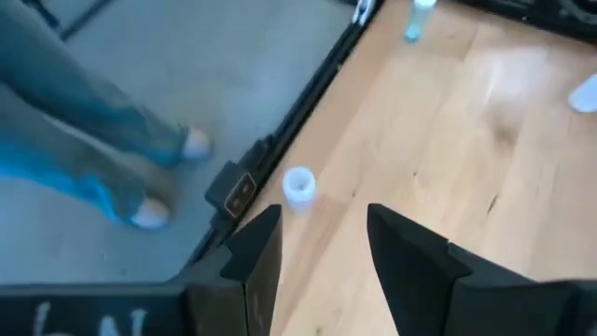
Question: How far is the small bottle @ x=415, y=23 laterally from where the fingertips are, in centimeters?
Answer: 15.1 right

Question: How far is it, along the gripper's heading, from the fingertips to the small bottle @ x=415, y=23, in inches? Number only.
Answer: 14.1

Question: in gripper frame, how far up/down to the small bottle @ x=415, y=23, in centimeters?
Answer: 9.4 up

